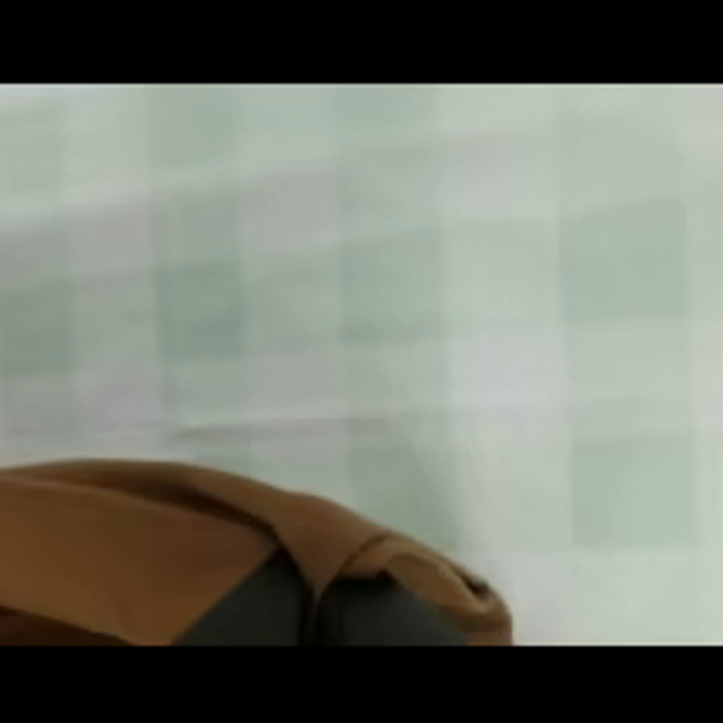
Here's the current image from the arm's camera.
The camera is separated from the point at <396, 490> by 0.296 meters.
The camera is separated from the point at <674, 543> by 0.271 meters.
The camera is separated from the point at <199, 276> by 0.321 meters.
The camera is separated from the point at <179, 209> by 0.325 meters.
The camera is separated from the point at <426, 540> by 0.292 meters.
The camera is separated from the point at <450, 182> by 0.296 meters.
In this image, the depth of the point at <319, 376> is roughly 0.306 meters.
